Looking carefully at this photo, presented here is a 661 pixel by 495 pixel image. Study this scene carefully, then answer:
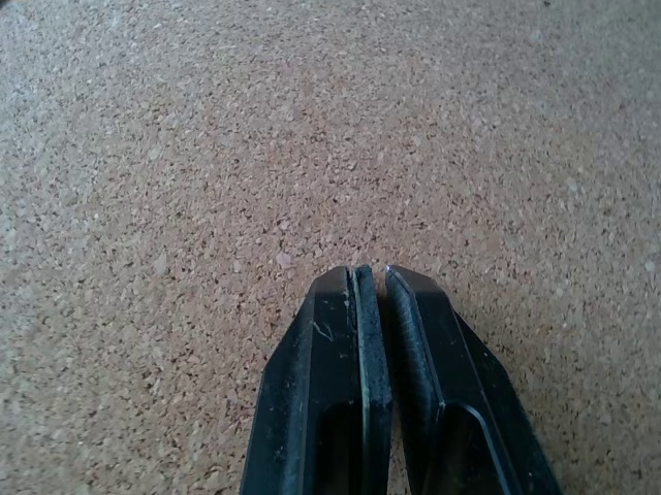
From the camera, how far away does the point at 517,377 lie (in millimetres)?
98

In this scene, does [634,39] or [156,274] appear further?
[634,39]

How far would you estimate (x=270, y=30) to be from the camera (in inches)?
5.97

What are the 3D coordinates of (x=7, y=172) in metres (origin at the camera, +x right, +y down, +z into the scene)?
(-0.100, -0.024, 0.124)

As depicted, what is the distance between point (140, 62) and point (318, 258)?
101mm

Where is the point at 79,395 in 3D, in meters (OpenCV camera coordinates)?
(-0.060, 0.035, 0.096)

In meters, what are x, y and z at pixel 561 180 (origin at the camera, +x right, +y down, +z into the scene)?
(0.070, -0.021, 0.123)

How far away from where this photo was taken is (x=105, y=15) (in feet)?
0.511

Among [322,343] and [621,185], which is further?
[621,185]

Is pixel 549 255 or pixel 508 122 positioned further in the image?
pixel 508 122

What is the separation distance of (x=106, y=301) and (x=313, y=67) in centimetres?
10.2

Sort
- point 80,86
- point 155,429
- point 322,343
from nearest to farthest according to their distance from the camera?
point 322,343, point 155,429, point 80,86

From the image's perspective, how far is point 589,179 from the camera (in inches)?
4.83

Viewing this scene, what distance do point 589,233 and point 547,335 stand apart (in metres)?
0.035

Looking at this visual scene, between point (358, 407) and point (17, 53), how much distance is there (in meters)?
0.176

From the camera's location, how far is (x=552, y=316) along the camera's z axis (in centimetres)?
10.5

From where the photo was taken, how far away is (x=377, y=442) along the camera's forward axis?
6.1 centimetres

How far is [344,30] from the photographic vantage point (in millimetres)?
152

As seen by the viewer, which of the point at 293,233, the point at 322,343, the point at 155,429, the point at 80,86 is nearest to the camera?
the point at 322,343

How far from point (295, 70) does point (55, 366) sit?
0.381 ft

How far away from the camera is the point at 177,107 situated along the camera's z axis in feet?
0.443

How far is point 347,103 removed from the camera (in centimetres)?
13.6

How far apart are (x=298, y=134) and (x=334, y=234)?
38mm
